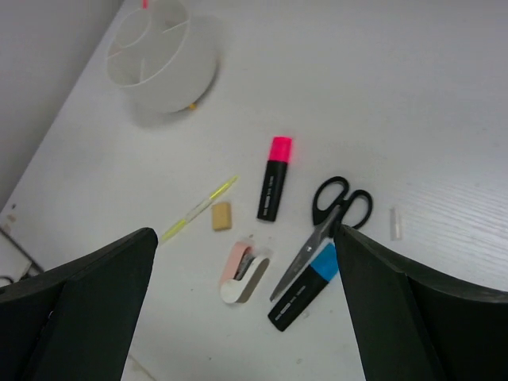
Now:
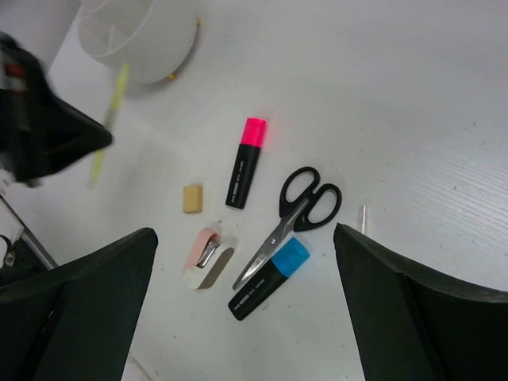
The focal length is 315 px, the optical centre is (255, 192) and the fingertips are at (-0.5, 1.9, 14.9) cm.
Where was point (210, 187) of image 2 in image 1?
[239, 204]
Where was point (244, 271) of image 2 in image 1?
[282, 281]
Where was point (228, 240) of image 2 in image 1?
[262, 252]
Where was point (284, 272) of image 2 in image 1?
[325, 276]
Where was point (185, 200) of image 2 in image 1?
[214, 218]
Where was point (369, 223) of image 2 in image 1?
[402, 224]
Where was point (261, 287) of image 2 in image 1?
[302, 294]
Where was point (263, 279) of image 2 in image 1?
[304, 286]
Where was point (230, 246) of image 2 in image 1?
[266, 257]
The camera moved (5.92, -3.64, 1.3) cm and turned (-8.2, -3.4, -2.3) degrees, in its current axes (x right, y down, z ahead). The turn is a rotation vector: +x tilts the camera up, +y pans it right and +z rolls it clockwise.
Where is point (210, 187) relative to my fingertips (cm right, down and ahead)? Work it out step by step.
In image 1: (239, 204)
Lens distortion: small
Corrected for the turn = (239, 204) rotated by (8.2, 3.4, 2.3) degrees = (258, 159)
Shift in x = 258 − 210 = 48 px
Pixels from centre = 258 − 255 = 3 px
Depth = (focal length × move right − pixels from centre × move ahead) / shift = (315 × 5.92 − 3 × 1.3) / 48 = (1864.8 − 3.9) / 48 = 1860.9 / 48 = 38.8 cm
Right of the camera = (x − centre x) × depth / focal length = (210 − 255) × 38.8 / 315 = -5.5 cm
Down from the camera = (y − centre y) × depth / focal length = (187 − 192) × 38.8 / 315 = -0.6 cm
Offset = (right, down, depth) − fingertips = (-5.5, -0.6, 38.8) − (-0.5, 1.9, 14.9) = (-5.0, -2.5, 23.9) cm
Is that point where the fingertips would close? no
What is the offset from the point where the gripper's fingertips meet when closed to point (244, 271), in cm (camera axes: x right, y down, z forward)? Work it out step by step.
In image 1: (282, 281)
Lens distortion: small
Corrected for the turn = (282, 281) rotated by (8.2, 3.4, 2.3) degrees = (297, 236)
Shift in x = 297 − 244 = 53 px
Pixels from centre = 297 − 255 = 42 px
Depth = (focal length × move right − pixels from centre × move ahead) / shift = (315 × 5.92 − 42 × 1.3) / 53 = (1864.8 − 54.6) / 53 = 1810.2 / 53 = 34.2 cm
Right of the camera = (x − centre x) × depth / focal length = (244 − 255) × 34.2 / 315 = -1.2 cm
Down from the camera = (y − centre y) × depth / focal length = (271 − 192) × 34.2 / 315 = 8.6 cm
Offset = (right, down, depth) − fingertips = (-1.2, 8.6, 34.2) − (-0.5, 1.9, 14.9) = (-0.7, 6.7, 19.3) cm
Is that point where the fingertips would close? no
